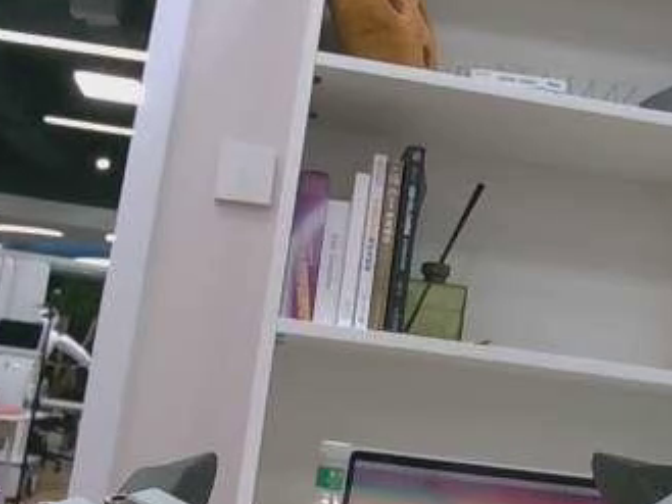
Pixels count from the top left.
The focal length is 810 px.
depth at the spot at pixel x=589, y=13 = 1.35 m
measured distance the spot at pixel x=256, y=323 to the spot at pixel x=317, y=402 = 0.15 m
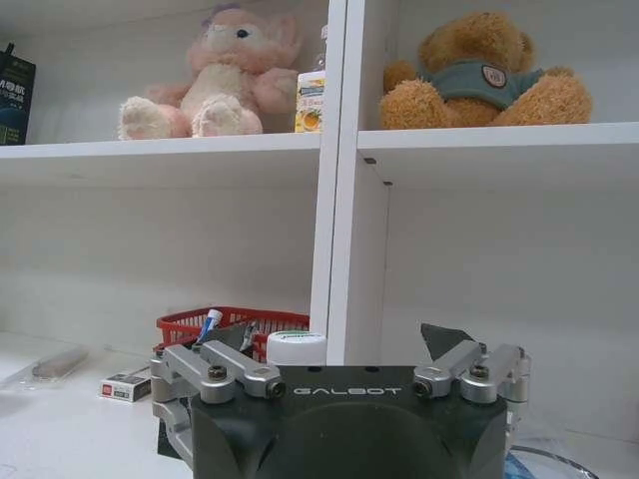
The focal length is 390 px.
depth at the spot at pixel x=266, y=36 = 0.59 m
measured distance the spot at pixel x=266, y=36 to the spot at pixel x=91, y=256 = 0.56 m
